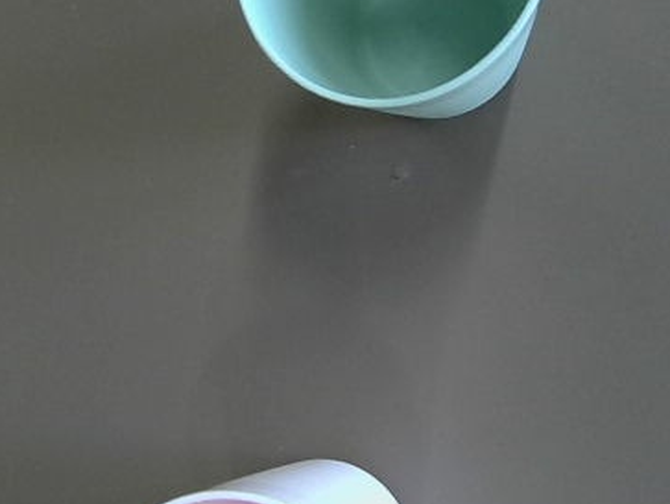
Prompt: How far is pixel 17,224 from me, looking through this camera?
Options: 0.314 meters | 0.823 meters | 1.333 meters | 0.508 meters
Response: 0.314 meters

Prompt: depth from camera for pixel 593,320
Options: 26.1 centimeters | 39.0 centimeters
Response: 26.1 centimeters

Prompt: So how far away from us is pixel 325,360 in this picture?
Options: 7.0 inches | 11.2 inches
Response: 11.2 inches

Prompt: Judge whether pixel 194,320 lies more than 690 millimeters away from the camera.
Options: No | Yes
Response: No

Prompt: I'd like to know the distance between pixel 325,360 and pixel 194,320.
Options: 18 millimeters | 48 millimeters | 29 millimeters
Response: 48 millimeters

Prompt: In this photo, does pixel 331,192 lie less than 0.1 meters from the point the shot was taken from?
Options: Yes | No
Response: No

